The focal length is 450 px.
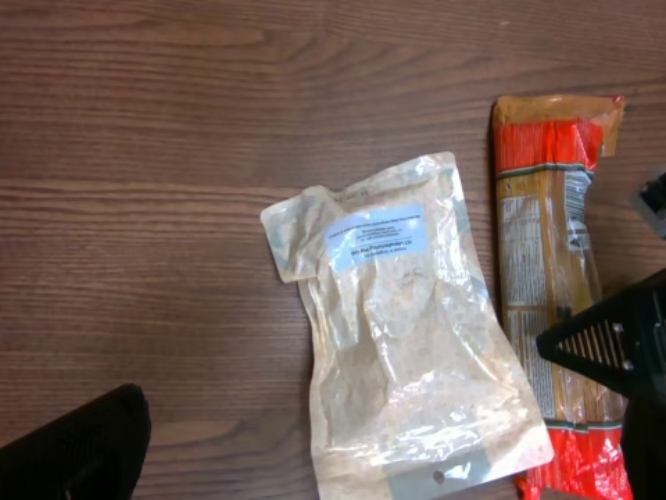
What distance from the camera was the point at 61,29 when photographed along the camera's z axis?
335mm

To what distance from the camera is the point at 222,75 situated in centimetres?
34.2

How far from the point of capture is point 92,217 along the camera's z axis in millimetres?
322

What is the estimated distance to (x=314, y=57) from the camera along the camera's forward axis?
0.35 metres

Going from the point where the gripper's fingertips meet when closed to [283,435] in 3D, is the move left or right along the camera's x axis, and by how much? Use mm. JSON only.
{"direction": "left", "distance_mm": 42}

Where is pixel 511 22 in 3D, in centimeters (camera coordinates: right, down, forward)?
(15.3, -19.5, 37.2)

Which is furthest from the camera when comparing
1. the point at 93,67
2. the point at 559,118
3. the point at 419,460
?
the point at 93,67

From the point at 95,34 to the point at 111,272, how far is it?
171mm

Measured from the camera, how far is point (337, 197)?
336mm

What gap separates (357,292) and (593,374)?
15.2 cm

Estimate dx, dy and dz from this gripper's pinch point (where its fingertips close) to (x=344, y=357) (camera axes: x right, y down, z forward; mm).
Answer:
(0, 38, 207)

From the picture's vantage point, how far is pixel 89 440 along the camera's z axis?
3.15 inches

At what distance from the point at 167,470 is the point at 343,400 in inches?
4.89

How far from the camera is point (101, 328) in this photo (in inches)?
12.35

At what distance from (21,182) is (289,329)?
20.4cm

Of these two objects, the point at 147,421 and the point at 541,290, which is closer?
the point at 147,421

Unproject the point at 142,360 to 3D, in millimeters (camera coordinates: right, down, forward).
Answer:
(-126, 74, 313)

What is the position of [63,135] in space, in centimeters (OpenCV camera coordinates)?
(-18.4, -7.9, 32.7)

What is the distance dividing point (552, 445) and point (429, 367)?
0.10 metres

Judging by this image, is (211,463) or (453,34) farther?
(453,34)

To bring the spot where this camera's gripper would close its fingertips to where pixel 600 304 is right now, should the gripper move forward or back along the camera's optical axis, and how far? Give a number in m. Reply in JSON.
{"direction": "forward", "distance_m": 0.147}

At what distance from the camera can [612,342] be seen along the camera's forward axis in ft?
0.78

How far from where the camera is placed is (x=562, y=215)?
29.5 cm

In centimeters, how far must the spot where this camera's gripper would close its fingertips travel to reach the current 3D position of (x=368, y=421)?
21.2

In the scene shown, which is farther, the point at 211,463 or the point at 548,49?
the point at 548,49

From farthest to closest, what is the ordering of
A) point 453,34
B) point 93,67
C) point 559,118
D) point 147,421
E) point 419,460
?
point 453,34 > point 93,67 > point 559,118 > point 419,460 > point 147,421

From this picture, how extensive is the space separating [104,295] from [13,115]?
0.14m
